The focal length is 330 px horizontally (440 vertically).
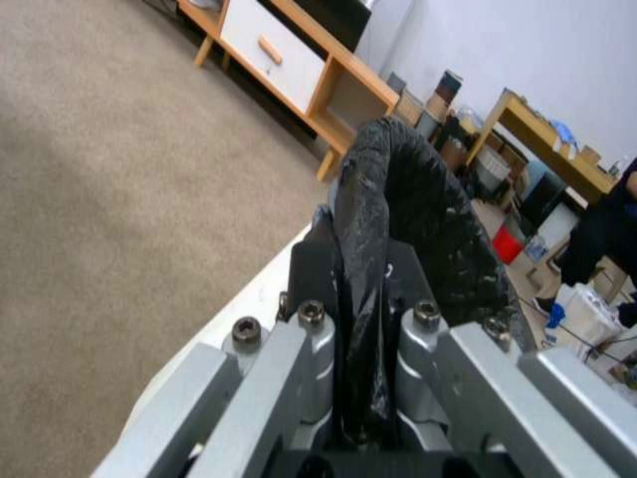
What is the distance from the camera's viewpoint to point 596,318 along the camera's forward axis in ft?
5.649

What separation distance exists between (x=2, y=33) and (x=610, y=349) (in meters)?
3.133

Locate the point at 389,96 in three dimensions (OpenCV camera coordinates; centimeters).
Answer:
(30.1, -45.5, 137.2)

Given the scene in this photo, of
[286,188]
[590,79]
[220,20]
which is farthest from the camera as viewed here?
[590,79]

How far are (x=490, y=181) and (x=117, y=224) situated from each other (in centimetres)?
343.9

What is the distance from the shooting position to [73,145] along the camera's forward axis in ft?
2.639

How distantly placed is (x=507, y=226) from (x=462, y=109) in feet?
5.188

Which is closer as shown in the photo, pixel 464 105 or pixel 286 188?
pixel 286 188

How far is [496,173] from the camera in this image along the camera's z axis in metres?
3.281

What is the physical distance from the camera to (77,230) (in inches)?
26.44

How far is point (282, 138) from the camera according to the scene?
1541 millimetres

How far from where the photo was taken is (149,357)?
0.595 m

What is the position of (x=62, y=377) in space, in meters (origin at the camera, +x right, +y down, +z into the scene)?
(-0.407, 0.165, 0.504)

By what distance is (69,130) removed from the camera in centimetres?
82.7

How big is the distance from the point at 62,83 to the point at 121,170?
313 millimetres

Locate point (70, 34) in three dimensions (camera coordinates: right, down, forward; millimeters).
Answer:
(-859, -528, 1095)

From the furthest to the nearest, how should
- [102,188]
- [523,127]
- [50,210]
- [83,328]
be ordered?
[523,127] > [102,188] > [50,210] > [83,328]

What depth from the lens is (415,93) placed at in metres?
4.246

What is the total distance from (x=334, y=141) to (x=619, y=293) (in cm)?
216.9

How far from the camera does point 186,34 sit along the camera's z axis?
1680 millimetres

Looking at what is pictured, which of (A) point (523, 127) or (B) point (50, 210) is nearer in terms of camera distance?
(B) point (50, 210)

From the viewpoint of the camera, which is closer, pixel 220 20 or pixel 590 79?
pixel 220 20

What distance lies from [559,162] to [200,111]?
3.347 meters
